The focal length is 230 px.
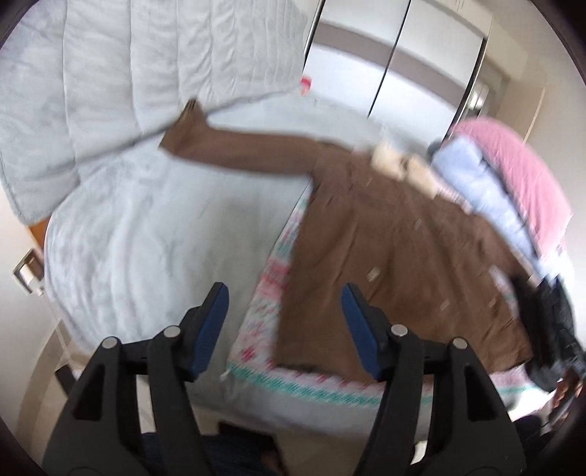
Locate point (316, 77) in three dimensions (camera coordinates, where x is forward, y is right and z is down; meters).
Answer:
(1.940, 0.332, -1.654)

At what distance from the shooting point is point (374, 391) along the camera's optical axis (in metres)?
0.201

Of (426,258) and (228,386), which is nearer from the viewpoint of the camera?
(228,386)

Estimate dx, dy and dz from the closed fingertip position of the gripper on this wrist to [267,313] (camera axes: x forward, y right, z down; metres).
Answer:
(0.107, -0.019, 0.054)

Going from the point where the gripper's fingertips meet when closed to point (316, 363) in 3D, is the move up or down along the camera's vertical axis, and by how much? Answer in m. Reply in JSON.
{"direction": "down", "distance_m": 0.101}

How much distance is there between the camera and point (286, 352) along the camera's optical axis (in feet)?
0.692

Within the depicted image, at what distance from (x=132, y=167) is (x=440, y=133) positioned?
8.885 feet

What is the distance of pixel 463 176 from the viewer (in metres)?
0.584

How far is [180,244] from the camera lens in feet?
0.882

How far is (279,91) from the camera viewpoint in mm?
1036

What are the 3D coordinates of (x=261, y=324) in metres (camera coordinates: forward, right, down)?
(0.228, -0.025, 0.099)

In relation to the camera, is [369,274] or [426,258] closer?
[369,274]

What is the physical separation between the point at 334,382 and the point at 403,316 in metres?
0.130

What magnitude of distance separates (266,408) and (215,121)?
2.052ft

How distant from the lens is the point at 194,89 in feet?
1.413

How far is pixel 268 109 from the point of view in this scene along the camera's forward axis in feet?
2.554

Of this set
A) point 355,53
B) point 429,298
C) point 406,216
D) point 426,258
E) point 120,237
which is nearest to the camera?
point 120,237

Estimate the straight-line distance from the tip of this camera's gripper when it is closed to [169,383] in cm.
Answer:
8.9

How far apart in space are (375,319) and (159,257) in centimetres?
25.1

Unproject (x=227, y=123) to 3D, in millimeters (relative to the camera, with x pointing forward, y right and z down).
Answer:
(557, -161, -306)

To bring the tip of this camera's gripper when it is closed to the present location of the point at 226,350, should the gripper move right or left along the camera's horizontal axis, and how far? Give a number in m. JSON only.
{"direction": "left", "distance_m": 0.060}

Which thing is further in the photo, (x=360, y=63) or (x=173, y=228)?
(x=360, y=63)

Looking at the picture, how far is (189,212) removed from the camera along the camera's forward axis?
1.030 ft

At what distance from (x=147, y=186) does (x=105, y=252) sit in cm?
13.6

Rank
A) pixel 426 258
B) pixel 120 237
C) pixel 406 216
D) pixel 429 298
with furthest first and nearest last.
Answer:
1. pixel 406 216
2. pixel 426 258
3. pixel 429 298
4. pixel 120 237

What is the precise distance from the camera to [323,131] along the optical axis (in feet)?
2.639

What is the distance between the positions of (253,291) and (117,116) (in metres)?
0.372
